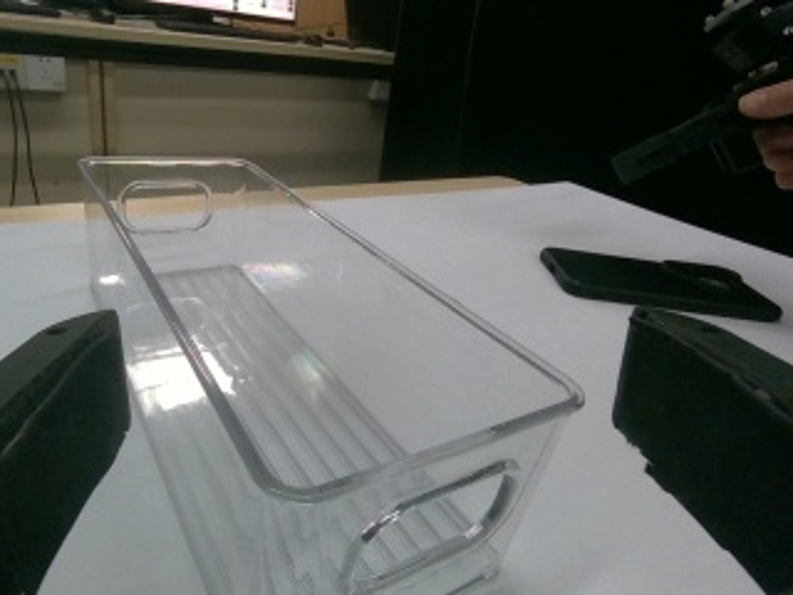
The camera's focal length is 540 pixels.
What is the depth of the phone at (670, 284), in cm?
41.8
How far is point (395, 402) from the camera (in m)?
0.23
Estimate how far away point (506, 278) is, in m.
0.41
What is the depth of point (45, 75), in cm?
128.6
